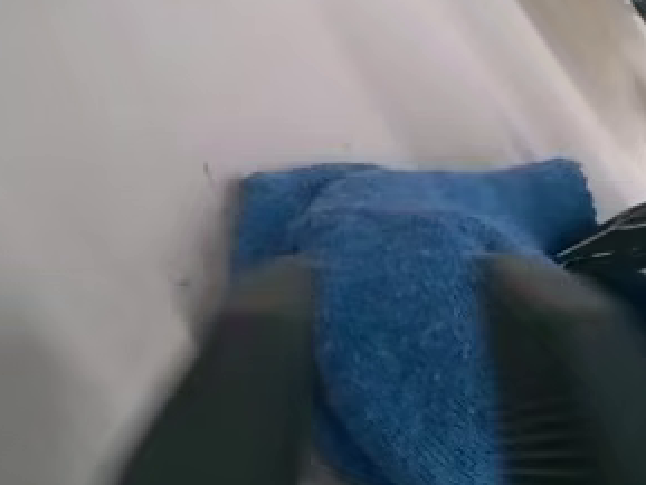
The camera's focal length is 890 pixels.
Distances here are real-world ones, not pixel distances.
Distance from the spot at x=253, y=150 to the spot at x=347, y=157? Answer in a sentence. Measured point to point, the spot at x=347, y=157 and the spot at x=253, y=150 are 33 mm apart.
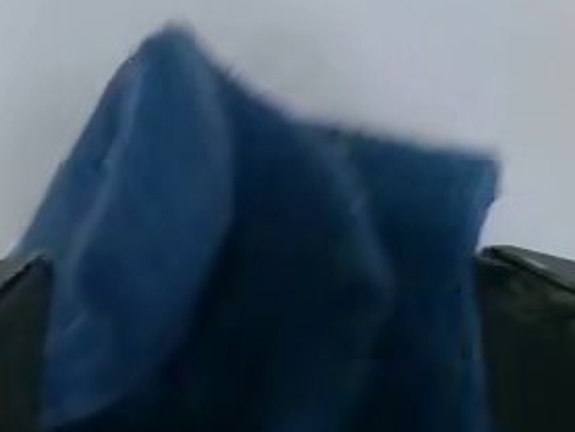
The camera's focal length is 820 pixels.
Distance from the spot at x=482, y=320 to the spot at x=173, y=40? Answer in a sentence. Measured point to point, the spot at x=173, y=40 and the spot at x=482, y=320 are 63 mm apart.
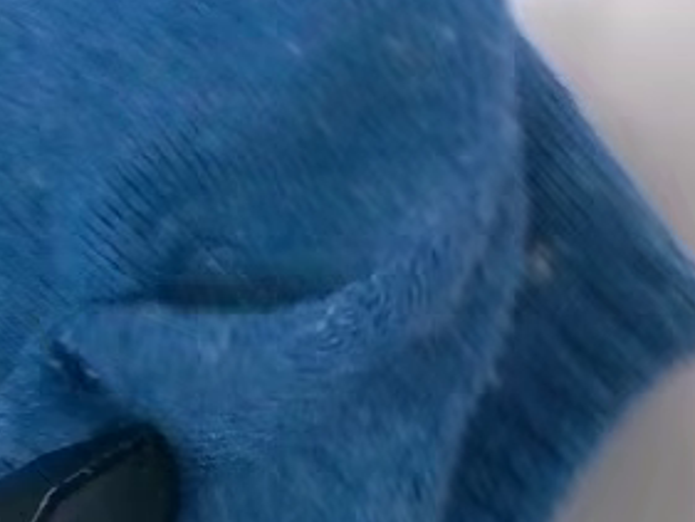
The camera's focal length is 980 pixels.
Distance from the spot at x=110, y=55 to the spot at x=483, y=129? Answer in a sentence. Measured point to point, the spot at x=483, y=129 and the spot at x=110, y=55 are 39 mm apart.
